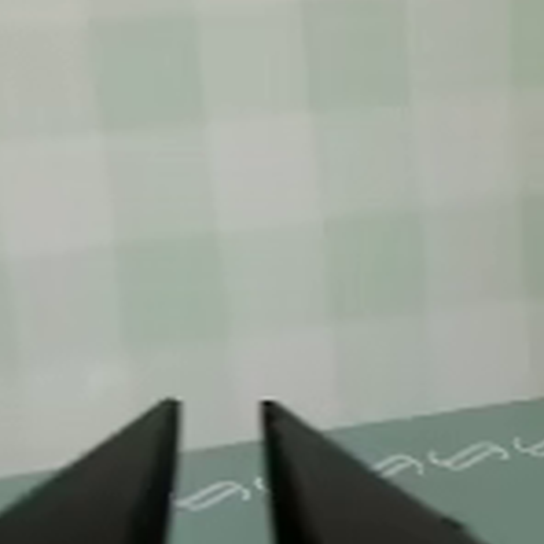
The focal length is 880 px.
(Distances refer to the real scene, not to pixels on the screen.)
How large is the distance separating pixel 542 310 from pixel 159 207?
0.505 feet

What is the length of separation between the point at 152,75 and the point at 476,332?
0.515 ft

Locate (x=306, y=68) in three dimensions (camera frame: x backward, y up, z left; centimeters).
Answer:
(-32.9, 7.5, -1.3)

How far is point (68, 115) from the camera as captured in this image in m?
0.317

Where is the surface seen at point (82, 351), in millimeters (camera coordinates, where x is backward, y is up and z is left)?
(-326, -29, 70)

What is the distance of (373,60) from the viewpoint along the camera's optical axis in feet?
1.091

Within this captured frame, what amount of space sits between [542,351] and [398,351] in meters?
0.058

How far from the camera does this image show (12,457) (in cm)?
32.5

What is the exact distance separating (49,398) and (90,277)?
48 mm

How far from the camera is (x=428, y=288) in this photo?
1.124ft

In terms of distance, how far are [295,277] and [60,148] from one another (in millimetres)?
99

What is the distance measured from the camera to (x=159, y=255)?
12.88 inches

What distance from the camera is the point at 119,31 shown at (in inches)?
12.50

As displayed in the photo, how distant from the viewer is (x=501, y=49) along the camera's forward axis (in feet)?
1.116

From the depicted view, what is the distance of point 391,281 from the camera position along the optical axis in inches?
13.39

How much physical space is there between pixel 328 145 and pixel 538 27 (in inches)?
3.63

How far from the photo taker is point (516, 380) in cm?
35.0

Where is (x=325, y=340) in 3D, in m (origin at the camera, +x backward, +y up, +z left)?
(-0.338, -0.026, -0.020)
